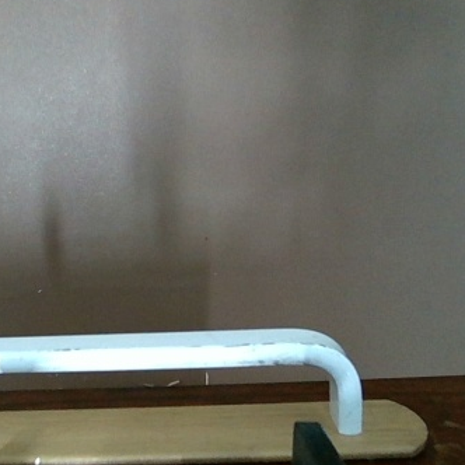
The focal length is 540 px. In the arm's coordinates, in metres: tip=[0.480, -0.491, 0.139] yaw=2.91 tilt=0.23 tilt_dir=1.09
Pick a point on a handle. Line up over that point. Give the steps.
Handle: at (95, 359)
Where the gripper would land: (165, 263)
Gap right in the picture ≈ -0.012 m
Gap up in the picture ≈ 0.022 m, after correcting for the viewing angle (in raw pixels, the point is below the landing spot)
Picture right, in the arm's axes = (cos(yaw), sin(yaw)) = (cos(2.91), sin(2.91)) = (-0.973, 0.230)
Picture up, in the arm's axes = (-sin(yaw), cos(yaw)) = (-0.230, -0.973)
Move = gap right · picture right + gap up · picture up = -0.012 · (-0.973, 0.230) + 0.022 · (-0.230, -0.973) = (0.007, -0.024) m
Target = tip + move = (0.480, -0.491) + (0.007, -0.024) = (0.487, -0.515) m
Distance to move = √(0.007² + (-0.024)²) = 0.025 m
Already lined up (within 0.02 m)? 0.025 ≥ 0.02, so no
